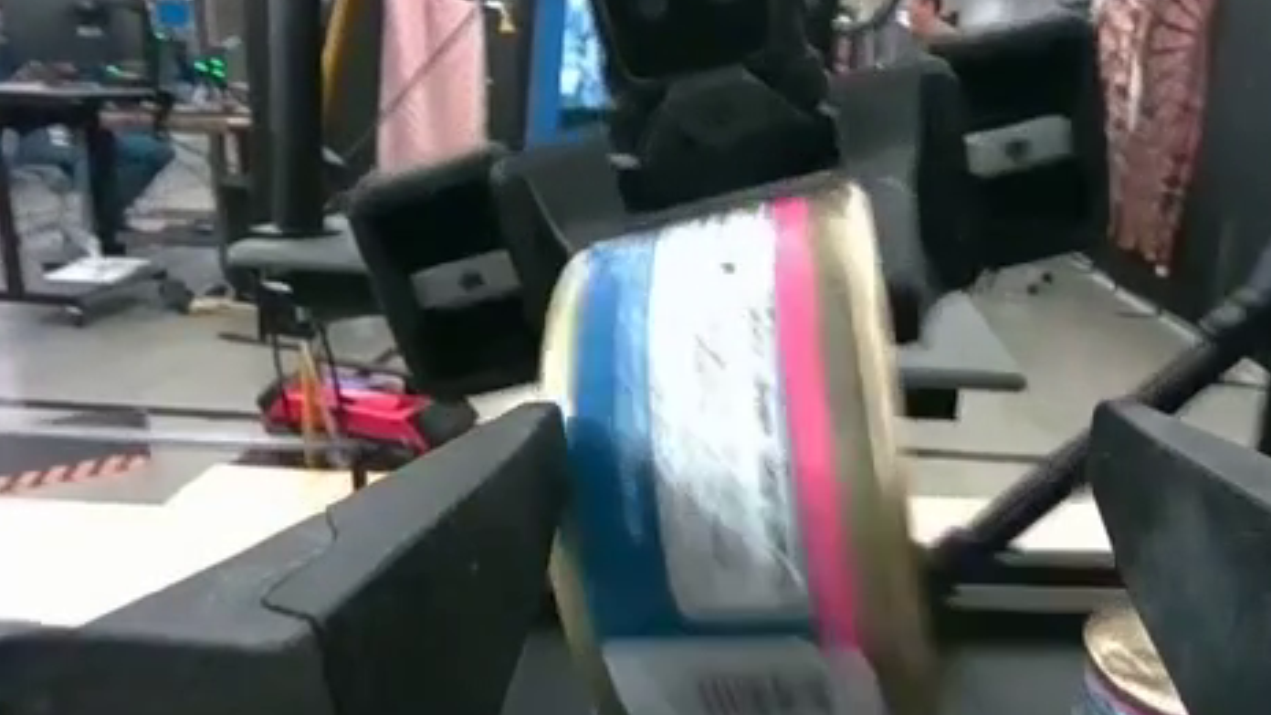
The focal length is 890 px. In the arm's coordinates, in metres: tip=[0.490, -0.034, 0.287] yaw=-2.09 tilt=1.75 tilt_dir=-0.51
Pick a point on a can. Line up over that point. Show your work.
Can: at (730, 464)
Where the gripper would land: (832, 436)
Error right in the image ≈ -0.012 m
Error up in the image ≈ -0.005 m
Image right, in the arm's axes = (cos(yaw), sin(yaw)) = (cos(-2.09), sin(-2.09)) = (-0.496, -0.868)
Image up, in the arm's axes = (-sin(yaw), cos(yaw)) = (0.868, -0.496)
Move = error right · image right + error up · image up = -0.012 · (-0.496, -0.868) + (-0.005) · (0.868, -0.496) = (0.002, 0.013) m
New position = tip + move = (0.490, -0.034) + (0.002, 0.013) = (0.492, -0.021) m
Distance to move = √(0.002² + 0.013²) = 0.013 m
Lined up before moving (within 0.02 m)? 0.013 < 0.02, so yes
